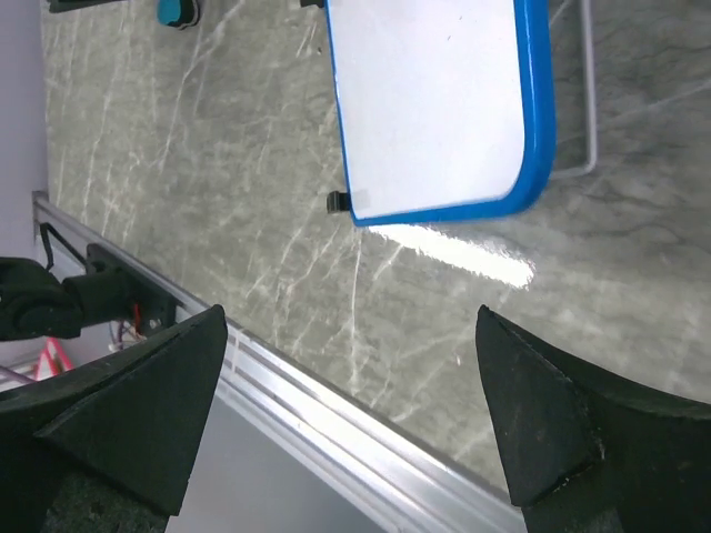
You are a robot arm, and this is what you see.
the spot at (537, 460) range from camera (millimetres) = 95
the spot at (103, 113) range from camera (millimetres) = 525
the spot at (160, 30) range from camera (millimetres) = 432
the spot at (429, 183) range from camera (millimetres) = 159
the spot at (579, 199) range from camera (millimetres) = 236
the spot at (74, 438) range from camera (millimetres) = 73
